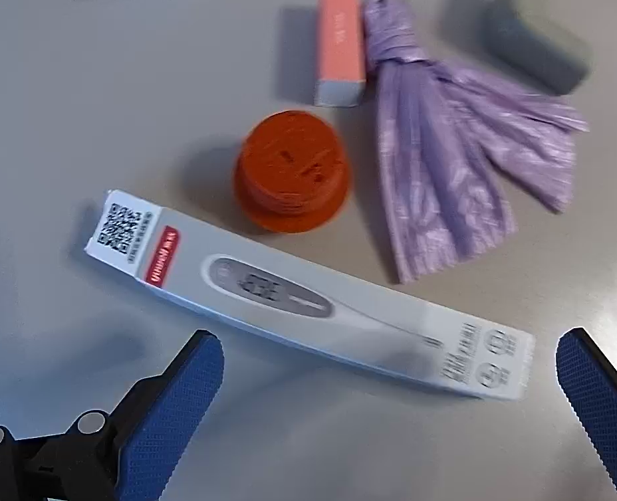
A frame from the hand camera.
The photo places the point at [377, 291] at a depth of 128 mm.
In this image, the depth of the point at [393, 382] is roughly 147 mm.
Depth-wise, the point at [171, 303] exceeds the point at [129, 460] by 83 mm.
